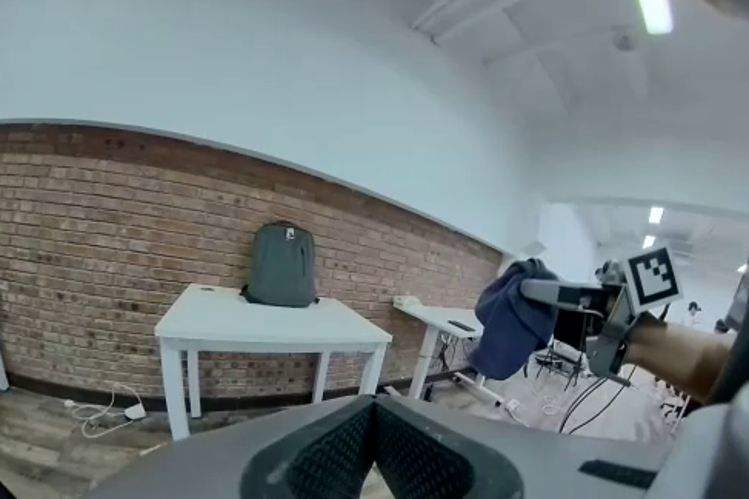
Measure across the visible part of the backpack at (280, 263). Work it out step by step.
Physical size ≈ 28.1 cm
Endpoints: (252, 261), (315, 266)
Apparent size = sqrt((315 - 252)^2 + (266 - 261)^2) = 63 px
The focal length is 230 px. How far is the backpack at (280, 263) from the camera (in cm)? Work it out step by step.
Depth = focal length * physical size / apparent size = 230 * 28.1 / 63 = 102.6 cm
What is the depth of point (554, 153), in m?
1.923
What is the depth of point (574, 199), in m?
1.773
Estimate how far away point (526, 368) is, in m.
2.728
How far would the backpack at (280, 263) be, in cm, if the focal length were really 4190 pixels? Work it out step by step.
Depth = focal length * physical size / apparent size = 4190 * 28.1 / 63 = 1868.9 cm
